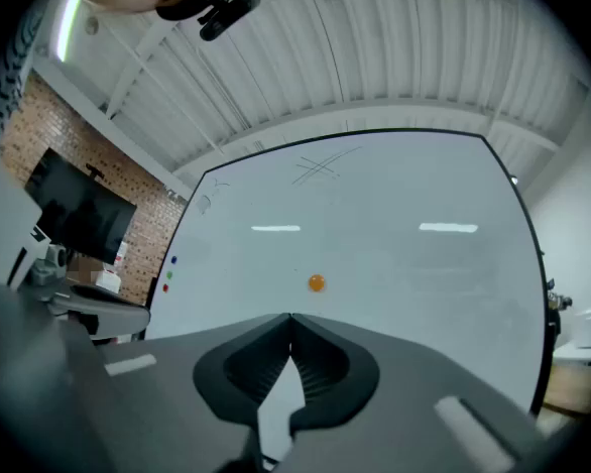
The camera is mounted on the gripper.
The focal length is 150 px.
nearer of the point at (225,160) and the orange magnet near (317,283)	the orange magnet near (317,283)
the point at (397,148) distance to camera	0.36 metres
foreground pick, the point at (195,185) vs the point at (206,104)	the point at (206,104)
